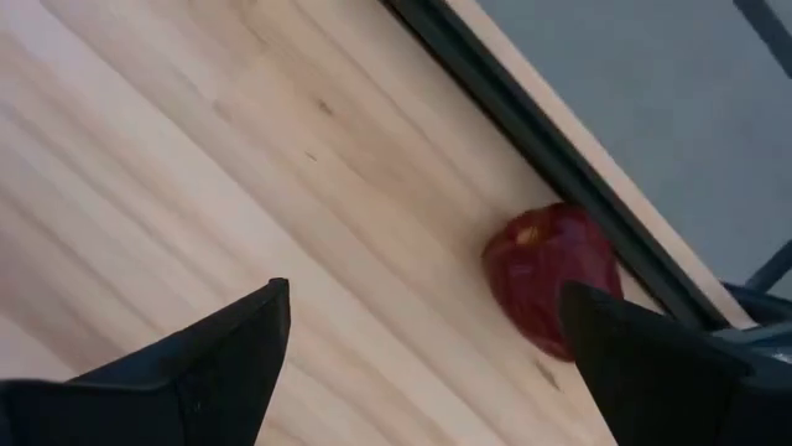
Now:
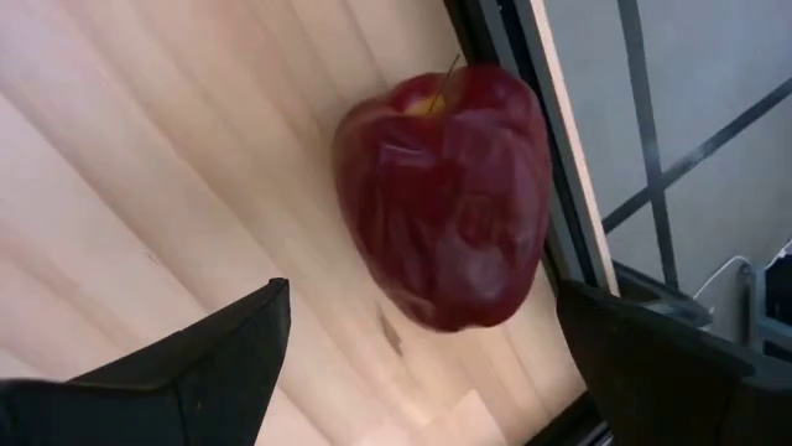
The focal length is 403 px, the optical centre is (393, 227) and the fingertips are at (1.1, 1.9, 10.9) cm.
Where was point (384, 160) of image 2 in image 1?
[510, 272]
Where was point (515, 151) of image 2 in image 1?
[581, 256]
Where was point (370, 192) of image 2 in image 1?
[509, 290]
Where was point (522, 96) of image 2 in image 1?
[582, 221]
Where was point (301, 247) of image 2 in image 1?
[475, 321]
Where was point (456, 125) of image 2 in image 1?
[546, 247]
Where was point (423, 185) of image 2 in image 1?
[534, 282]
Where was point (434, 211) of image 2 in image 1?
[543, 294]
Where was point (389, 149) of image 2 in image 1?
[511, 266]
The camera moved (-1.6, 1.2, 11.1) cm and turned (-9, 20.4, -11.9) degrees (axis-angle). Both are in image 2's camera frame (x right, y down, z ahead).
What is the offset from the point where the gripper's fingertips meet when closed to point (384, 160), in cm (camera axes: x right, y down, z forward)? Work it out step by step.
In image 1: (510, 272)
Lens distortion: small
With the camera's turn undone = (510, 272) rotated by (9, -20.4, 11.9) degrees = (359, 215)
Parallax in y = 215 - 160 = 55 px
Pixels from centre = 215 - 227 = -12 px
Depth = (focal length * move down - pixels from centre * move ahead) / parallax = (403 * 1.2 - (-12) * 11.1) / 55 = (483.6 - (-133.2)) / 55 = 616.8 / 55 = 11.2 cm
Right of the camera = (x - centre x) * depth / focal length = (384 - 393) * 11.2 / 403 = -0.3 cm
Down from the camera = (y - centre y) * depth / focal length = (160 - 227) * 11.2 / 403 = -1.9 cm
From the fingertips = (right, down, depth) - fingertips = (-0.3, -1.9, 11.2) - (1.1, 1.9, 10.9) = (-1.4, -3.8, 0.3) cm
Between the fingers? no
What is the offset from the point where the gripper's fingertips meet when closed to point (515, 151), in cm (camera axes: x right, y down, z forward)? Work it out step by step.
In image 1: (581, 256)
Lens distortion: small
With the camera's turn undone = (581, 256) rotated by (9, -20.4, 11.9) degrees = (423, 213)
Parallax in x = 423 - 515 = -92 px
Pixels from centre = 423 - 393 = 30 px
Depth = (focal length * move right - pixels from centre * move ahead) / parallax = (403 * (-1.6) - 30 * 11.1) / (-92) = (-644.8 - 333) / (-92) = -977.8 / (-92) = 10.6 cm
Right of the camera = (x - centre x) * depth / focal length = (515 - 393) * 10.6 / 403 = 3.2 cm
Down from the camera = (y - centre y) * depth / focal length = (151 - 227) * 10.6 / 403 = -2.0 cm
From the fingertips = (right, down, depth) - fingertips = (3.2, -2.0, 10.6) - (1.1, 1.9, 10.9) = (2.1, -3.9, -0.3) cm
Between the fingers? no
